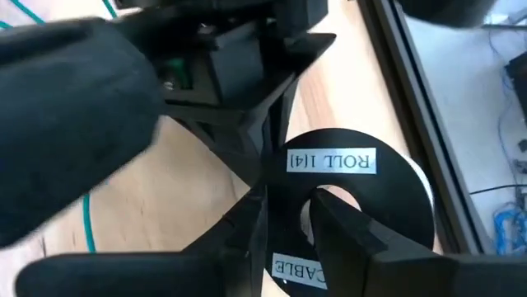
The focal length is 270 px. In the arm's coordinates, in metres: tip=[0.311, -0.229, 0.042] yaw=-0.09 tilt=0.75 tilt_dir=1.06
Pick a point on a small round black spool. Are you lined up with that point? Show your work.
Small round black spool: pixel (389, 192)
Where the gripper would land if lowered straight down: (290, 195)
Gap right in the image ≈ 0.026 m
Gap up in the image ≈ -0.002 m
Image right, in the arm's axes = (cos(yaw), sin(yaw)) = (cos(-0.09), sin(-0.09)) = (0.996, -0.090)
Image up, in the arm's axes = (-sin(yaw), cos(yaw)) = (0.090, 0.996)
Move = gap right × image right + gap up × image up = 0.026 × (0.996, -0.090) + (-0.002) × (0.090, 0.996) = (0.026, -0.004) m
New position = tip + move = (0.311, -0.229) + (0.026, -0.004) = (0.337, -0.233) m
Distance to move = √(0.026² + (-0.004)²) = 0.026 m
Lined up (within 0.02 m)? 0.026 ≥ 0.02, so no
